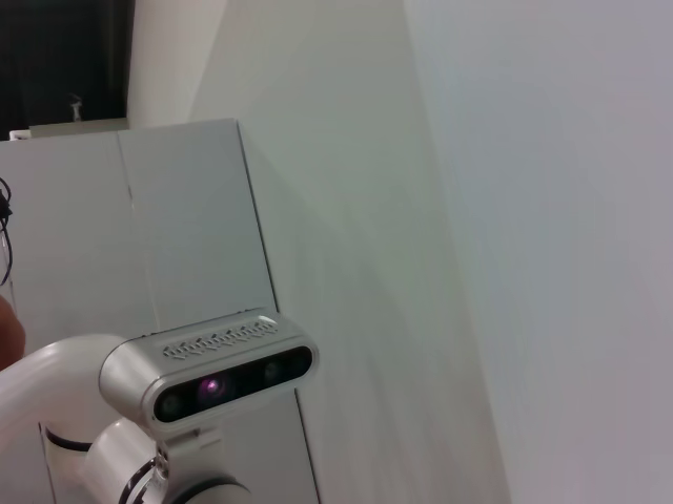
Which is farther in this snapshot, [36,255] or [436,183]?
[36,255]

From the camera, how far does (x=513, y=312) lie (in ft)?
2.134

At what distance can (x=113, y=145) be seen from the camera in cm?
178.5

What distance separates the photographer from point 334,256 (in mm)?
1475

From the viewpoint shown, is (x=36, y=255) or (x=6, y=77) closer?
(x=36, y=255)

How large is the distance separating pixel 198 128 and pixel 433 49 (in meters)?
1.293

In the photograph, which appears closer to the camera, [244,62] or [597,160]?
[597,160]

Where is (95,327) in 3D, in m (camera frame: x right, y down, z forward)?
(-0.655, 0.192, 1.692)

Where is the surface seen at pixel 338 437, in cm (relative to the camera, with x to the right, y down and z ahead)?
(-1.4, 46.3, 161.2)

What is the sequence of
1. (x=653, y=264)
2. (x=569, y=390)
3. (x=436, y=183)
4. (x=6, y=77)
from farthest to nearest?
(x=6, y=77)
(x=436, y=183)
(x=569, y=390)
(x=653, y=264)

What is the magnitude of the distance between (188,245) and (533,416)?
132.1cm

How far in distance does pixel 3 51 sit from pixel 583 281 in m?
3.712

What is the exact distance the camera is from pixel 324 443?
1697mm

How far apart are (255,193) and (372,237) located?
27.09 inches

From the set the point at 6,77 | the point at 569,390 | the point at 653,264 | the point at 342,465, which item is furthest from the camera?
the point at 6,77

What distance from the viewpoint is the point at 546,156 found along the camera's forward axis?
22.48 inches

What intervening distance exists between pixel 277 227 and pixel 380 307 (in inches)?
21.70

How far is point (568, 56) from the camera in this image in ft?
1.742

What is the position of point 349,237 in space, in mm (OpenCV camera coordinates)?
(13, -36, 1389)

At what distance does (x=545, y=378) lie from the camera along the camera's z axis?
62.7cm

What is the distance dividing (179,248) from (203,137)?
34.1cm

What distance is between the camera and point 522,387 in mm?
663

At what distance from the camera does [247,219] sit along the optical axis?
1863 mm
